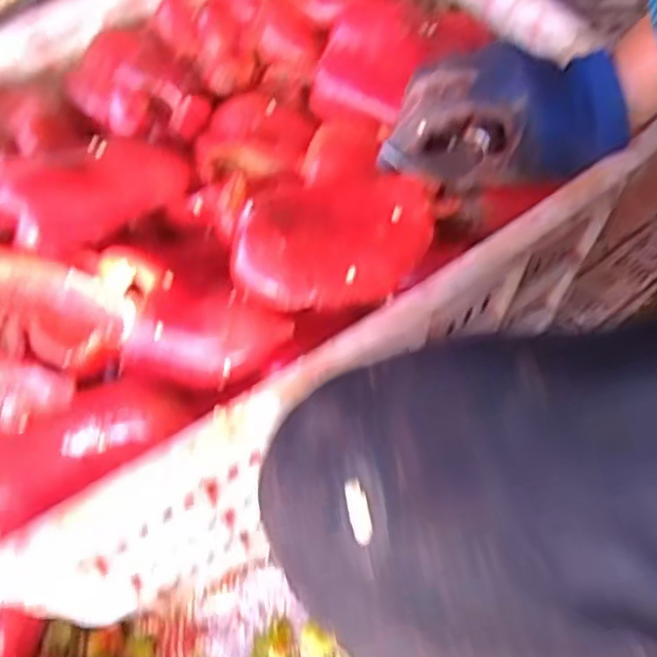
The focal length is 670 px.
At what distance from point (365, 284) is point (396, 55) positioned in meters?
0.188

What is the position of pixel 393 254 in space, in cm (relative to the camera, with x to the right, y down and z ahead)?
(3.7, -4.1, 39.0)

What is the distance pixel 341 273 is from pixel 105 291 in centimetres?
14.0

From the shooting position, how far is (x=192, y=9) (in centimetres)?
51.3

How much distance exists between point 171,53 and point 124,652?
47.0 centimetres

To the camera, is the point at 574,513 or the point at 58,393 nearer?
the point at 574,513

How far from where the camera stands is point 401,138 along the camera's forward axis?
1.327 feet

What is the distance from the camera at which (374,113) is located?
1.556 ft

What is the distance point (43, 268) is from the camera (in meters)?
0.411

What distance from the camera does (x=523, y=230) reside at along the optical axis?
39.1cm

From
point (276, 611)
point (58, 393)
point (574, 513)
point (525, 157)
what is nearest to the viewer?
point (574, 513)

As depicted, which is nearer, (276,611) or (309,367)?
(309,367)

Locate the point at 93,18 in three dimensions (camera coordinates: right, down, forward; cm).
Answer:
(-18.2, -23.8, 53.2)

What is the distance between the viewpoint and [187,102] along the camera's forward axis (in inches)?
19.14

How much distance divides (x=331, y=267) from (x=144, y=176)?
0.139 metres

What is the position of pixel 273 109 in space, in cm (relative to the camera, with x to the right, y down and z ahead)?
(-4.0, -15.4, 48.9)

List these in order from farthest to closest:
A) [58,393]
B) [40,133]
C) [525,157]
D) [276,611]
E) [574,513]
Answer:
[276,611], [40,133], [525,157], [58,393], [574,513]

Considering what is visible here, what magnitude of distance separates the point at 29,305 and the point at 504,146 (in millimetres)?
305

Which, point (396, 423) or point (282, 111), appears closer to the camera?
point (396, 423)

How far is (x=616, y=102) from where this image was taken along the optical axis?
16.21 inches

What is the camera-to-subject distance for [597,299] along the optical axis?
27.18 inches

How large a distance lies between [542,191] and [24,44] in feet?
1.276

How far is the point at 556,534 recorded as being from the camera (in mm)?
157
